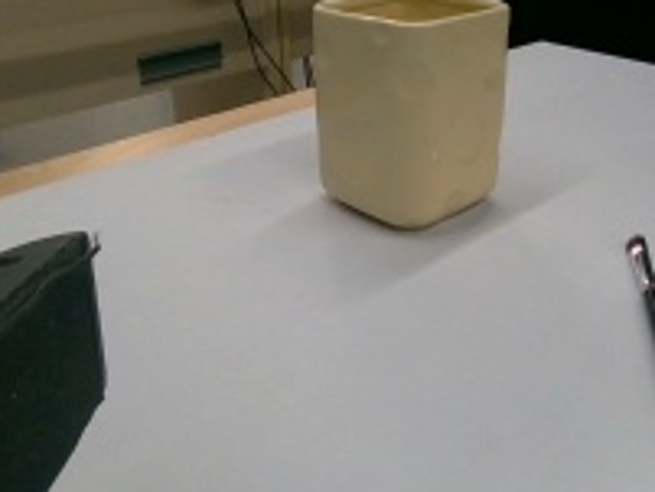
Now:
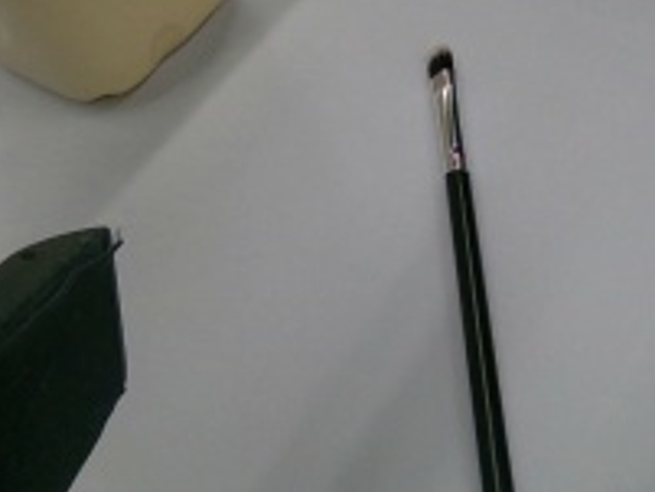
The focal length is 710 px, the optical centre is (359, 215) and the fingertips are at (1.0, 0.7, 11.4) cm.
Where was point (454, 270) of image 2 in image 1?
[651, 338]
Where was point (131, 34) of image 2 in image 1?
[440, 186]
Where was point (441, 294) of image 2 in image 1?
[642, 351]
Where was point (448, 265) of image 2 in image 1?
[646, 336]
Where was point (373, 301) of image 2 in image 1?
[591, 346]
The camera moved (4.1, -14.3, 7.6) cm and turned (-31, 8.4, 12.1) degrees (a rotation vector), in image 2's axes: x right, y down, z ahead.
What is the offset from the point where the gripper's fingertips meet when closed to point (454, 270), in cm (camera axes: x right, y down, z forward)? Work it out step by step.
Match in image 1: (651, 338)
Lens distortion: small
Without the rotation = (651, 338) rotated by (31, -8.4, -12.1) degrees = (529, -111)
Disparity in y = -111 - 270 = -381 px
Pixels from centre = -111 - 215 = -326 px
Depth = (focal length * move down - pixels from centre * move ahead) / disparity = (710 * (-14.3) - (-326) * 7.6) / (-381) = (-10153 - (-2477.6)) / (-381) = -7675.4 / (-381) = 20.1 cm
Right of the camera = (x - centre x) * depth / focal length = (454 - 359) * 20.1 / 710 = 2.7 cm
Down from the camera = (y - centre y) * depth / focal length = (270 - 215) * 20.1 / 710 = 1.6 cm
From the fingertips = (right, down, depth) - fingertips = (2.7, 1.6, 20.1) - (1.0, 0.7, 11.4) = (1.7, 0.9, 8.7) cm
Between the fingers? no
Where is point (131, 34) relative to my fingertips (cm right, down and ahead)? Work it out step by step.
Match in image 1: (440, 186)
Lens distortion: small
Without the rotation = (440, 186) rotated by (31, -8.4, -12.1) degrees = (283, -257)
Disparity in y = -257 - 34 = -291 px
Pixels from centre = -257 - 215 = -472 px
Depth = (focal length * move down - pixels from centre * move ahead) / disparity = (710 * (-14.3) - (-472) * 7.6) / (-291) = (-10153 - (-3587.2)) / (-291) = -6565.8 / (-291) = 22.6 cm
Right of the camera = (x - centre x) * depth / focal length = (131 - 359) * 22.6 / 710 = -7.3 cm
Down from the camera = (y - centre y) * depth / focal length = (34 - 215) * 22.6 / 710 = -5.8 cm
From the fingertips = (right, down, depth) - fingertips = (-7.3, -5.8, 22.6) - (1.0, 0.7, 11.4) = (-8.3, -6.5, 11.2) cm
Between the fingers? no
